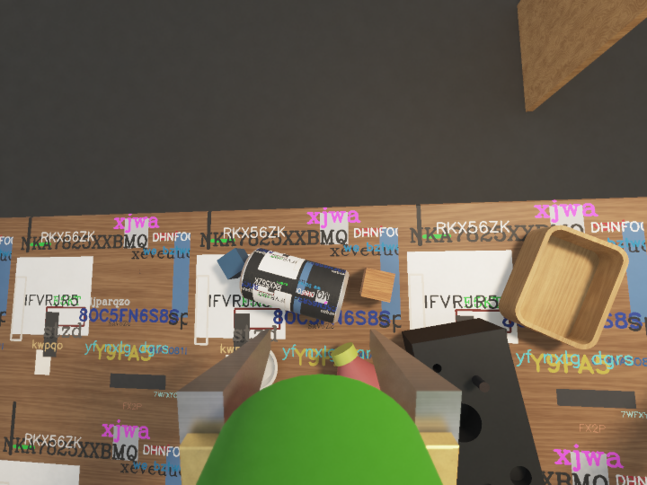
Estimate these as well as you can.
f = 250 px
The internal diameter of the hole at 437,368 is 9 mm.
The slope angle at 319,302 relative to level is 14 deg.
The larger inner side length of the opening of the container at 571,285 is 114 mm.
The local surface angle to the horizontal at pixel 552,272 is 0 deg.
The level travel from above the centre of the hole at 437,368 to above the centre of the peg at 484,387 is 41 mm.
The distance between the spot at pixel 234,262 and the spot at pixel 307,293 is 115 mm.
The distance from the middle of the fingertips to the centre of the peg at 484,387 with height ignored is 171 mm.
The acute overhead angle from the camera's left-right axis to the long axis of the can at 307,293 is 14 deg.
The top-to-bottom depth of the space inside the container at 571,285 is 28 mm.
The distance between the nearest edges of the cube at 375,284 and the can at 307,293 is 19 mm.
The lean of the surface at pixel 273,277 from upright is 80 deg.
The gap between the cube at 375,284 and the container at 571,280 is 139 mm.
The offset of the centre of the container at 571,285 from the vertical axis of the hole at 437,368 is 179 mm.
